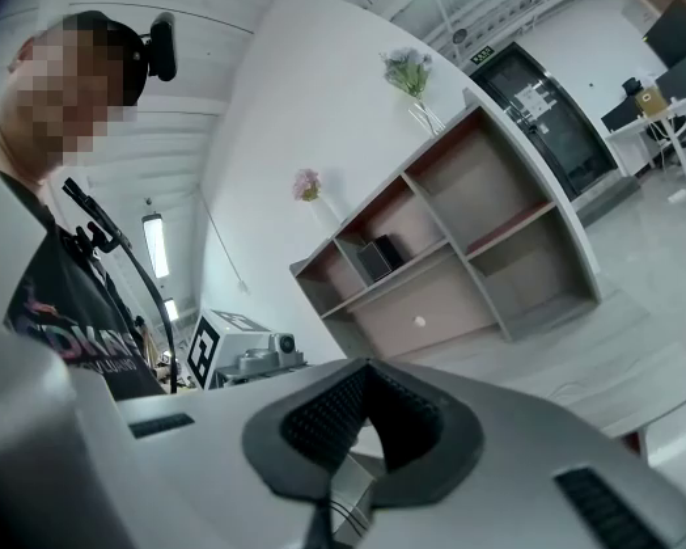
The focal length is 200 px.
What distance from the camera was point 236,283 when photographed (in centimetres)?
173.5

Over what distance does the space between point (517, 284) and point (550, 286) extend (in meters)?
0.096

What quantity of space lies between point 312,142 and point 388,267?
61.7 centimetres

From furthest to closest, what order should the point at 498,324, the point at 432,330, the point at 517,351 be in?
the point at 432,330 > the point at 498,324 > the point at 517,351

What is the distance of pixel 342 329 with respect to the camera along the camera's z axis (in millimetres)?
815

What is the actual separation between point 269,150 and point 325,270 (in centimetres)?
71.2

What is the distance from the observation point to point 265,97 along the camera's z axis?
2.709 ft

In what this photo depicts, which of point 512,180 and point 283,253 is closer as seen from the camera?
point 512,180

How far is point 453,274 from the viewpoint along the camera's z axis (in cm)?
54.3

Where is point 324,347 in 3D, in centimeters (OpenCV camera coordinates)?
(-11.9, 44.3, 117.1)

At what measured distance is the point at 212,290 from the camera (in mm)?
2472

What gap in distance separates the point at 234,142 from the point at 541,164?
1.608m

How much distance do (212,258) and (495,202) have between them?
2.468 m

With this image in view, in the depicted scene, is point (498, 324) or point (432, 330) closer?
point (498, 324)

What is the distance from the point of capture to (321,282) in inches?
33.98

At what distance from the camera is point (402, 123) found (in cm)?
49.0

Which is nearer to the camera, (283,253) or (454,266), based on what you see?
(454,266)

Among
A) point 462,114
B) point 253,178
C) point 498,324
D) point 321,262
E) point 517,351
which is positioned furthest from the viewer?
point 253,178

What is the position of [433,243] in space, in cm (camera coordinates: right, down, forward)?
(27.3, -9.4, 55.1)

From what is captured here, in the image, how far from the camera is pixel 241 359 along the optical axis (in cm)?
14.6

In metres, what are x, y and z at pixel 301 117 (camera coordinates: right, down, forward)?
(-0.199, -0.680, 0.719)

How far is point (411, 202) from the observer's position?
551 millimetres

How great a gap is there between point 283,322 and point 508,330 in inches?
51.72
